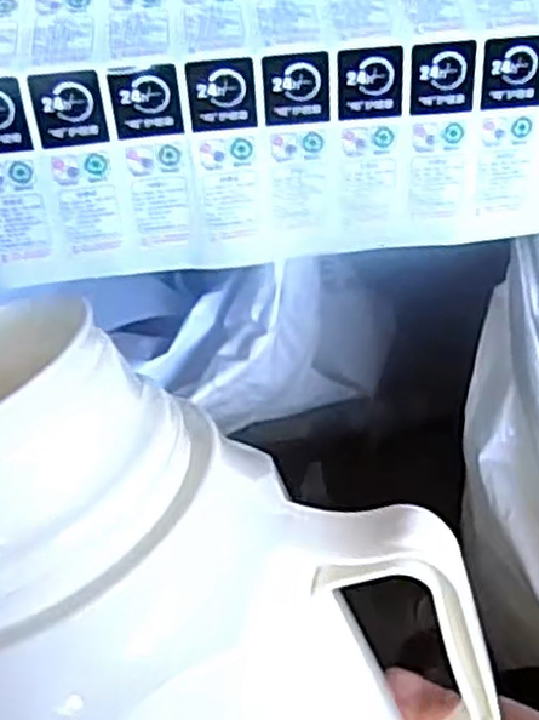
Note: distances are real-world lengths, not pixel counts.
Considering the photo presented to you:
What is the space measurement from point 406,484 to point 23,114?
0.674m

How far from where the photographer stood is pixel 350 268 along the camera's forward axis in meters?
0.885

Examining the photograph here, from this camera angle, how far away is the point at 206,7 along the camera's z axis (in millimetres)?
367

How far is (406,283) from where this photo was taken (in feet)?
2.991

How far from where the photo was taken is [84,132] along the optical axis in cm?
36.2

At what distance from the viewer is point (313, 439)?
81.9 centimetres

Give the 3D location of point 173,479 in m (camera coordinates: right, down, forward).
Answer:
(-0.024, 0.030, 0.230)

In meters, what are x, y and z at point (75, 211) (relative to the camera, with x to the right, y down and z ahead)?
(-0.081, -0.063, 0.384)

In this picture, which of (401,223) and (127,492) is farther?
(401,223)

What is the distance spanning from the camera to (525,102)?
369mm

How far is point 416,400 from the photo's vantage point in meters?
0.934

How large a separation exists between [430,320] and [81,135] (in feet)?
2.025

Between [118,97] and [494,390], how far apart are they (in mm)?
279

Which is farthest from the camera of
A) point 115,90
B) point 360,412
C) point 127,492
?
point 360,412

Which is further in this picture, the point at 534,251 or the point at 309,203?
the point at 534,251

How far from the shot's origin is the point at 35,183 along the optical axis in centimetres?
37.3

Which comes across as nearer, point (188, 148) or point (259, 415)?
point (188, 148)

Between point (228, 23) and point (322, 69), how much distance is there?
0.043 meters

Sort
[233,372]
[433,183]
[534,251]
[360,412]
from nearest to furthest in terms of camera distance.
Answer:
1. [433,183]
2. [534,251]
3. [233,372]
4. [360,412]

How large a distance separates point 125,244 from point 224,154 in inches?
2.40

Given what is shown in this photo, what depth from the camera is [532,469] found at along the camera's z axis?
0.481 m

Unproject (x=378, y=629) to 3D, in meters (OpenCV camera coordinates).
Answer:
(0.109, 0.269, 0.894)

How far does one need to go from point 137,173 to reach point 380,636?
2.120ft
